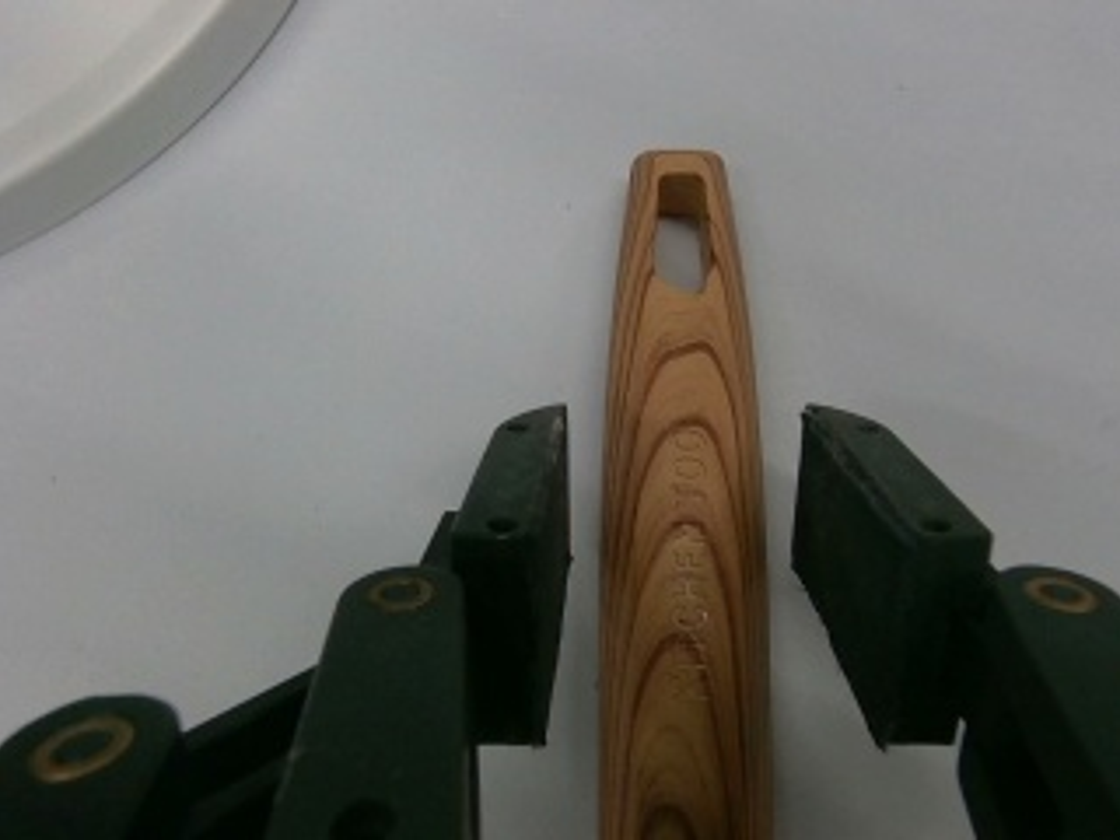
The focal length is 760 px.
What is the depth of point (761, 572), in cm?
9.2
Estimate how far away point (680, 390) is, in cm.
11.2
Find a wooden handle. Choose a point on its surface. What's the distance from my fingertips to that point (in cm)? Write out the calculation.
Where the fingertips would meet: pixel (682, 463), depth: about 11.2 cm
Wooden handle: pixel (680, 509), depth: about 10.6 cm
Forward = object depth - fingertip depth = 10.6 - 11.2 = -0.6 cm
Right of the fingertips: about -0.1 cm
Down from the fingertips: about 0.6 cm
Total distance = sqrt(forward^2 + right^2 + down^2) = sqrt((-0.6)^2 + (-0.1)^2 + 0.6^2) = 0.9 cm
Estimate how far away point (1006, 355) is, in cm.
12.9
